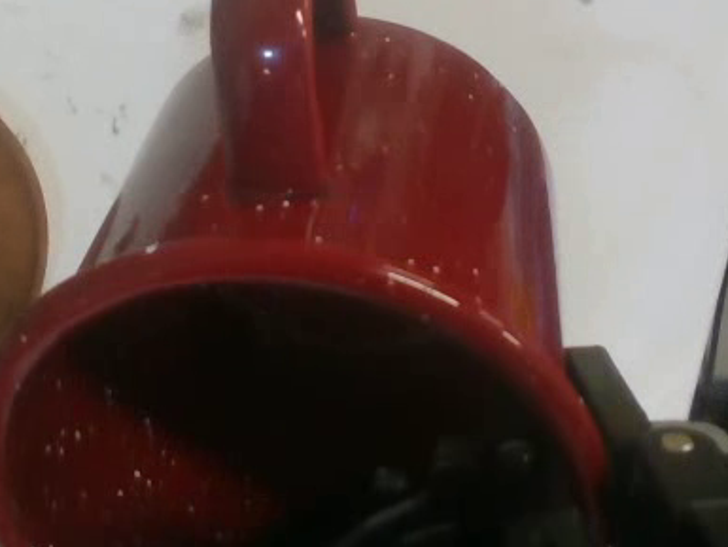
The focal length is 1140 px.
distance from camera to the spot at pixel 258,84: 13 cm
range to the spot at pixel 207,445: 21 cm
Euclidean distance the spot at pixel 468,277 to the spot at pixel 21,286: 31 cm
